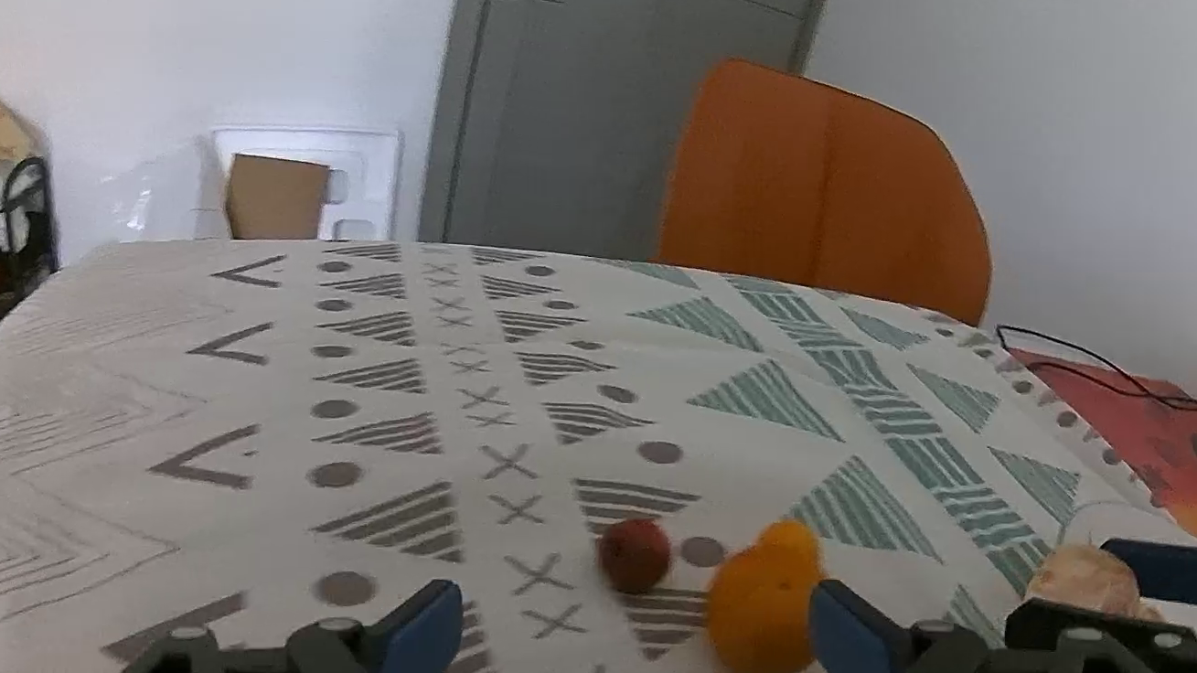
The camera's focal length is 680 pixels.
the small dark red fruit how wide
Give it in mm. Tell me briefly.
Answer:
Something like 23 mm.
distance from the patterned cloth at 242,440 to the small dark red fruit at 634,551? Give it in mm. Tell me briefly.
Answer:
~153 mm
